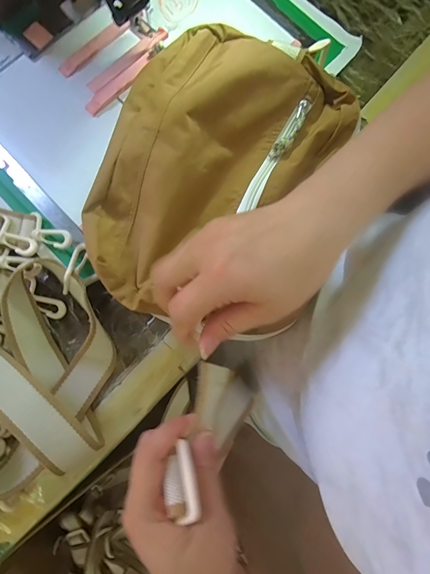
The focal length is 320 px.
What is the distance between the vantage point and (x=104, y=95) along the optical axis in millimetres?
359

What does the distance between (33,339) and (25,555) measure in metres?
0.668

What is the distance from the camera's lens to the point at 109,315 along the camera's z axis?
12.75 inches

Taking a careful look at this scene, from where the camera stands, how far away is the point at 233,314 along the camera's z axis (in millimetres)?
201

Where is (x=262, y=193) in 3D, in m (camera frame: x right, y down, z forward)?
(0.045, -0.089, 0.305)

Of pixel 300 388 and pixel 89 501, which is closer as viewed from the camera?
pixel 300 388

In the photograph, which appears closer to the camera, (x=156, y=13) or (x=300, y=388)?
(x=300, y=388)

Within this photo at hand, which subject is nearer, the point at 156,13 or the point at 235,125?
the point at 235,125

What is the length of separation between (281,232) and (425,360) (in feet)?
0.338

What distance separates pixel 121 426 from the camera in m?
0.310

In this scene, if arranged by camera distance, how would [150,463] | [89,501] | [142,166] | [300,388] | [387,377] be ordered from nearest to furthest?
[387,377]
[150,463]
[300,388]
[142,166]
[89,501]

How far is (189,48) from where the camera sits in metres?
0.297

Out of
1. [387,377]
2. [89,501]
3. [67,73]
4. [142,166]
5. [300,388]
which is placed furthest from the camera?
[89,501]

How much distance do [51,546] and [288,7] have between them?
3.507 ft

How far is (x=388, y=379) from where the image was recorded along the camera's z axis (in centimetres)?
18.0

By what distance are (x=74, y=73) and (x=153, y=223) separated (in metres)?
0.239

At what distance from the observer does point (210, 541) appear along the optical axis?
192 mm

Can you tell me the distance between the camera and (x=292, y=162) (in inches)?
12.10

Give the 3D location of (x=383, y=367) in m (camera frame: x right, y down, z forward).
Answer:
(0.097, 0.046, 0.184)

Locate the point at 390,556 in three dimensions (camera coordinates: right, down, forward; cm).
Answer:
(9.2, 14.0, 16.7)

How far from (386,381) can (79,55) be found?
45.3cm

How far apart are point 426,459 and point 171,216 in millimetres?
240

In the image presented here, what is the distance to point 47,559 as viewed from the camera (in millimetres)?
688
